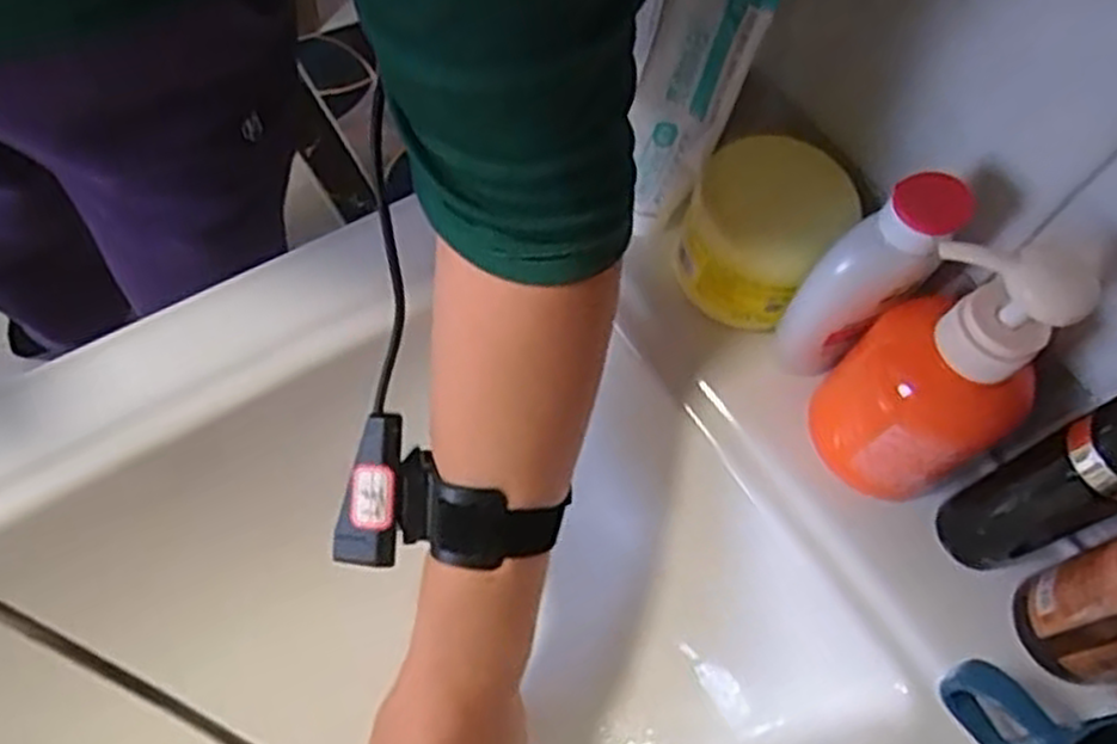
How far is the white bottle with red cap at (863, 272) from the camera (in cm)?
42.8
